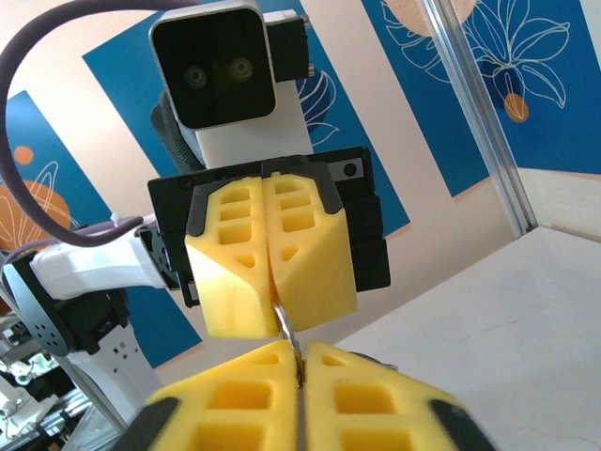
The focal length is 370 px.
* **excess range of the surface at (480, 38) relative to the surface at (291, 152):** 51.6 cm
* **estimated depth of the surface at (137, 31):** 68.9 cm
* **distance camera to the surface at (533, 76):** 61.8 cm
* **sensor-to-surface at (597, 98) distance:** 53.3 cm
